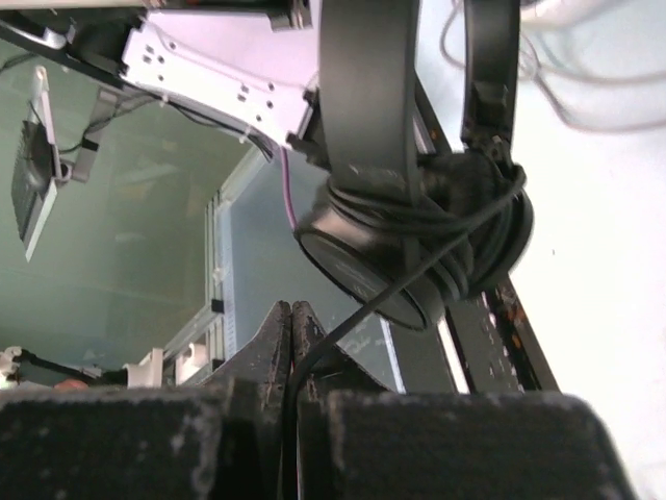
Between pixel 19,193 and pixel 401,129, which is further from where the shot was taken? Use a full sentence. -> Comparing how far pixel 401,129 and pixel 19,193 are from the camera, the farther is pixel 19,193.
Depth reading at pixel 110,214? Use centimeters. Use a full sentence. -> Pixel 110,214 is at a depth of 134.6 cm.
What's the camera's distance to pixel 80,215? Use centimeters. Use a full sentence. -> In camera coordinates, pixel 80,215 has a depth of 131.3 cm.
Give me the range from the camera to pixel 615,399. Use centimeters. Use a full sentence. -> In camera coordinates, pixel 615,399 has a depth of 33.1 cm.
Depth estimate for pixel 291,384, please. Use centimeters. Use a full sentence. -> Pixel 291,384 has a depth from the camera of 7.7 cm.
